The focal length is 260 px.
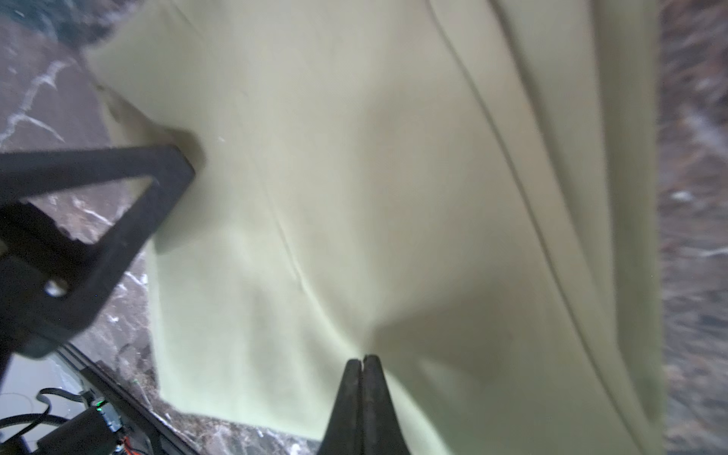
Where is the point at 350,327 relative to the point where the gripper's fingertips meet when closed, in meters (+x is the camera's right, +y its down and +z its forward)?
(-0.005, -0.009, 0.017)

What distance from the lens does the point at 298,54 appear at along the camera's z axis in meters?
0.087

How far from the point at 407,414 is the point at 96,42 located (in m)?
0.283

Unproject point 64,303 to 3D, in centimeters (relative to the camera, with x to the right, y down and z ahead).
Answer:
(-11.4, 2.8, 9.6)

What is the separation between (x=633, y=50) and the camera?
6.2cm

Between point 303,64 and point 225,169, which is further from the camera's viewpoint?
point 225,169

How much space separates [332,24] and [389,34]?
19 millimetres

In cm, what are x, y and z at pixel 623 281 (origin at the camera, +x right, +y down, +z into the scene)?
(7.5, 1.5, 7.3)

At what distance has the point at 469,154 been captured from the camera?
79mm

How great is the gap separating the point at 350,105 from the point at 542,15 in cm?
5.5

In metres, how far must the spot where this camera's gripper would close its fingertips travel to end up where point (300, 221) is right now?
0.058

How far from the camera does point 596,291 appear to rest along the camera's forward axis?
0.249ft

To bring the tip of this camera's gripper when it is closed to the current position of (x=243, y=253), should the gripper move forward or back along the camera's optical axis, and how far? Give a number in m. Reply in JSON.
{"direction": "forward", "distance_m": 0.021}

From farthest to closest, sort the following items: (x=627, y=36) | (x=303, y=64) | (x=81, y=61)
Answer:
(x=81, y=61)
(x=303, y=64)
(x=627, y=36)

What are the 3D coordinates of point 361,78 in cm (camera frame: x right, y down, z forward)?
(-0.1, -4.4, 8.2)

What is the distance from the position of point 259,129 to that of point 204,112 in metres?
0.029

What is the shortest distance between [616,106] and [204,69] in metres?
0.140

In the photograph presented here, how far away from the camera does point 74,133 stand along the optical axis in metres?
0.218

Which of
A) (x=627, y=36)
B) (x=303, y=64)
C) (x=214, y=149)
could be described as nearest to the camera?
(x=627, y=36)

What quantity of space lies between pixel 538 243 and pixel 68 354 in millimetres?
625

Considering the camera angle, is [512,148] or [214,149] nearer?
[512,148]

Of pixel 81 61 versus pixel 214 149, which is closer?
pixel 214 149

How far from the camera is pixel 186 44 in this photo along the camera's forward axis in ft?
0.353

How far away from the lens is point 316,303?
0.370 ft

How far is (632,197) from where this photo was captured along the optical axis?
0.069 metres

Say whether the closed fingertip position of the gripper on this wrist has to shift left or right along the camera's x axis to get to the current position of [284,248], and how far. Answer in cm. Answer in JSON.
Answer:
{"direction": "left", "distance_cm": 3.3}

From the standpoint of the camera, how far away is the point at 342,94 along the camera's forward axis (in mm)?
85
